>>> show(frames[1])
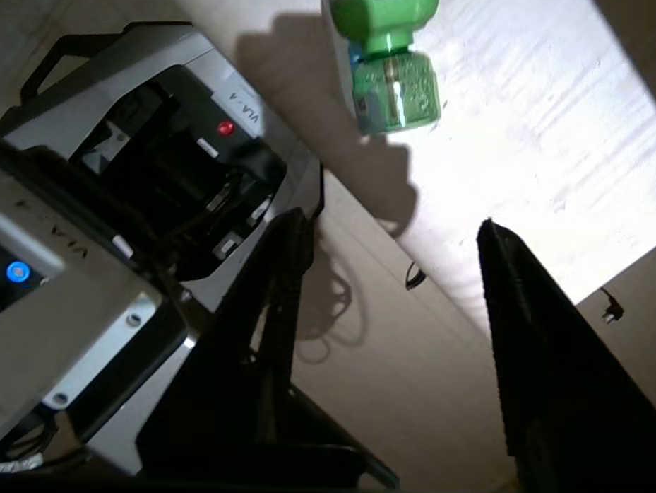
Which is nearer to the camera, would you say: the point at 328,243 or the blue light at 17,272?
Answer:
the blue light at 17,272
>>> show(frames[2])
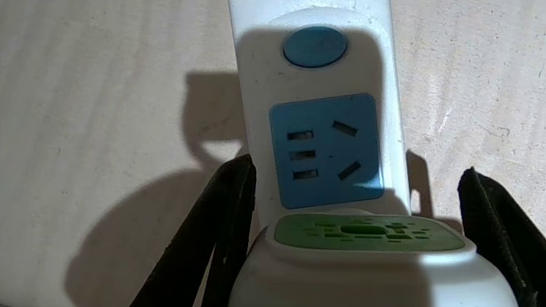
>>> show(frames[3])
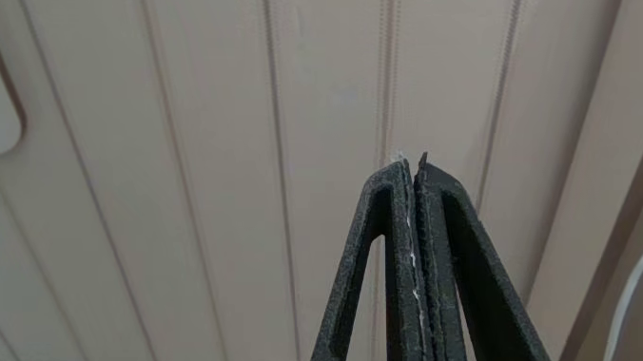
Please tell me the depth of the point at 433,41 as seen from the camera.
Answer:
roughly 549 mm
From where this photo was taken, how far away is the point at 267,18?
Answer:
roughly 551 mm
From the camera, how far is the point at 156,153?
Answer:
roughly 667 mm
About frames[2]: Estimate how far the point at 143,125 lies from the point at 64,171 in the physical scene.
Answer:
roughly 37 mm
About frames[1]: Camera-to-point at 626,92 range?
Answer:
roughly 317 mm
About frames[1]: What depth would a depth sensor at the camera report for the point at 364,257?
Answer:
roughly 1240 mm
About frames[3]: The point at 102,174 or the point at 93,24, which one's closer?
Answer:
the point at 93,24
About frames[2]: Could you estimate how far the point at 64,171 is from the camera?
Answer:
roughly 195 mm
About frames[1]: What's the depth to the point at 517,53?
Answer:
roughly 312 mm
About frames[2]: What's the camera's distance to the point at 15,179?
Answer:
roughly 198 mm
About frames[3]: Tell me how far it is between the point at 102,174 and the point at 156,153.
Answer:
roughly 75 mm
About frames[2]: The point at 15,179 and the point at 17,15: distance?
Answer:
roughly 64 mm
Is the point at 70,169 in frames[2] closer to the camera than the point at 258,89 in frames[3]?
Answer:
yes
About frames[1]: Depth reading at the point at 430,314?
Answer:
roughly 1295 mm
